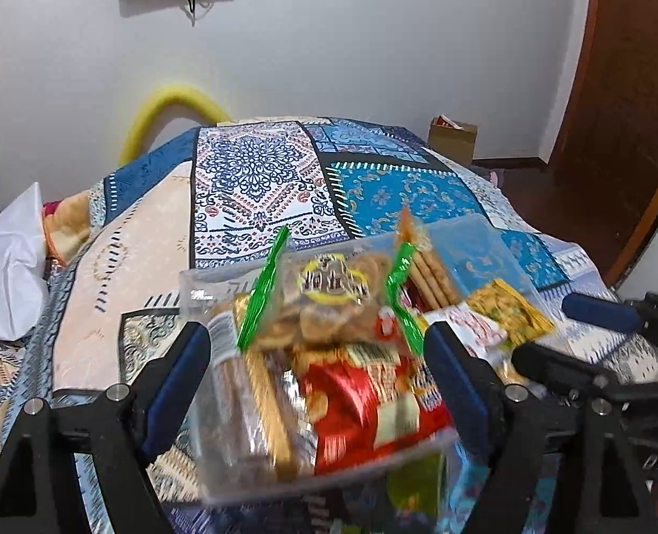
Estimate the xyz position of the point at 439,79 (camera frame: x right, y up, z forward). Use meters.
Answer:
(0.510, 0.832, 1.241)

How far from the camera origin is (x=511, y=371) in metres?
0.201

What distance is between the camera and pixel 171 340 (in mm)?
276

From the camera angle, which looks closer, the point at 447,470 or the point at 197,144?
the point at 447,470

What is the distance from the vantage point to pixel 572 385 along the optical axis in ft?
0.327

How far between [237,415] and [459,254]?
0.204m

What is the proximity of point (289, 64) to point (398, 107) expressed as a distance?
52.7 centimetres

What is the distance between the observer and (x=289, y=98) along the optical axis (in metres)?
1.139

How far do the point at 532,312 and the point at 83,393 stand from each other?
374 millimetres

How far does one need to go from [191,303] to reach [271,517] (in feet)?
0.540

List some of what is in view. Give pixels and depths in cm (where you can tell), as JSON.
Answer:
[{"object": "gold-wrapped biscuit sleeve", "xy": [259, 406], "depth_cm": 16.4}, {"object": "green-ended cookie pack", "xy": [329, 299], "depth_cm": 17.4}, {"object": "yellow hoop", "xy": [167, 99]}, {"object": "red bag", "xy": [355, 406], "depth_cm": 16.4}]

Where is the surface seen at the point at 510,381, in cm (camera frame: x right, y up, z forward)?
(12.9, -8.4, 19.8)

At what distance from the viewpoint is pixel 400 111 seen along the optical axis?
1.321 meters

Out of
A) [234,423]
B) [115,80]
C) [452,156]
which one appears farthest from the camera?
[452,156]

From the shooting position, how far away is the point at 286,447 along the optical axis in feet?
0.504

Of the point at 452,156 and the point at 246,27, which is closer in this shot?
the point at 246,27

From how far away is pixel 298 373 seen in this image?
19.1 cm

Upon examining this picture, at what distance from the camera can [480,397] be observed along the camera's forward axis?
0.075 m
